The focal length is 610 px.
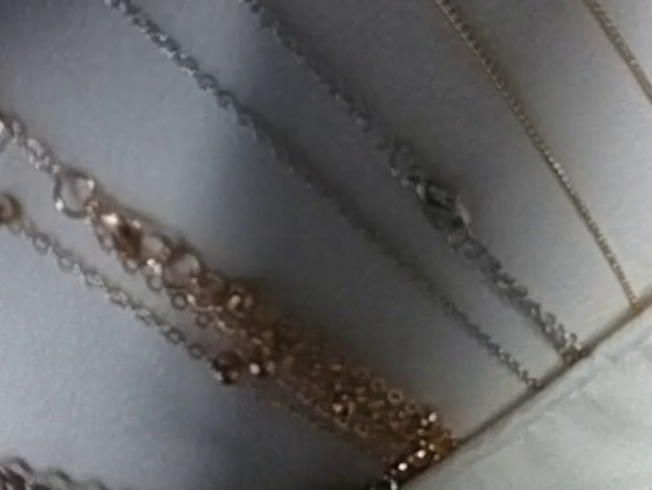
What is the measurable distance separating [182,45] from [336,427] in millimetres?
56

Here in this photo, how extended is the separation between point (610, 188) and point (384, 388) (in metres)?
0.04

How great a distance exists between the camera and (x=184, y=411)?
0.263ft

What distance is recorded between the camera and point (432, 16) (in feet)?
0.21

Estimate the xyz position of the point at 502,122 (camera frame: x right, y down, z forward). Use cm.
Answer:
(2.1, -1.4, 6.9)

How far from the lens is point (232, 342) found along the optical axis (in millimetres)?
76

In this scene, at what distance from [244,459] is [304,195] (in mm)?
42

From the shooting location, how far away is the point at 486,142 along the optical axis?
2.74 inches

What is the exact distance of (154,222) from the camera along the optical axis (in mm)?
68

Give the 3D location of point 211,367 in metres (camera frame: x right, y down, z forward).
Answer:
(-0.015, 0.016, 0.078)

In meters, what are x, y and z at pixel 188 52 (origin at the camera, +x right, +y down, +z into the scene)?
(-0.015, -0.020, 0.061)

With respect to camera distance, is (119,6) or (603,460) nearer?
(119,6)

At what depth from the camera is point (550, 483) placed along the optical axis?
9.4cm

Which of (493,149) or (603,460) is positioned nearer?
(493,149)

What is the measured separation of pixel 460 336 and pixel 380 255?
1.8 cm

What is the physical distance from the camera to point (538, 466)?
9.2cm

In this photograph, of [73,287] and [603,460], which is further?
[603,460]

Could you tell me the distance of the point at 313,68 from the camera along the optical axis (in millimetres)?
64

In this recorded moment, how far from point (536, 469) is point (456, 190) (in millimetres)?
52

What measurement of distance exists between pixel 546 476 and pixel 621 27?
0.234 ft

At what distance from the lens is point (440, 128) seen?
6.8cm
